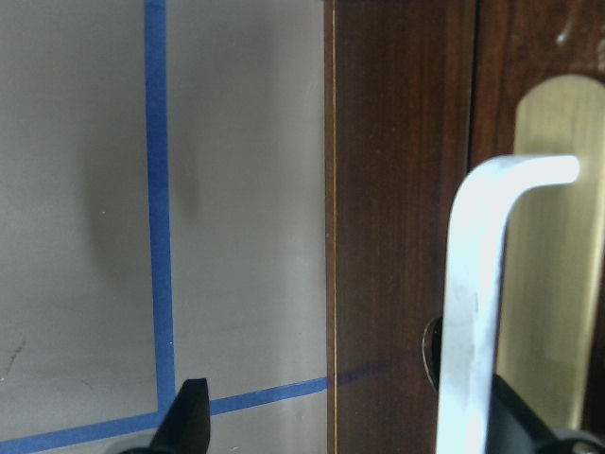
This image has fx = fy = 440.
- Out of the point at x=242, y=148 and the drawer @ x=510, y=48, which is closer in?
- the drawer @ x=510, y=48
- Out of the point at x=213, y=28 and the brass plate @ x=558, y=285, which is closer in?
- the brass plate @ x=558, y=285
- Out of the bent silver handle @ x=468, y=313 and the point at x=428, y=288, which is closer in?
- the bent silver handle @ x=468, y=313
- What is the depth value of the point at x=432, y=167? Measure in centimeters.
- 17.9 centimeters
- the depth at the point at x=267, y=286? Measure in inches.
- 10.8 inches
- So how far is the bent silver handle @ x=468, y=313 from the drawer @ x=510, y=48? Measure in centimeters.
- 8.4 centimeters
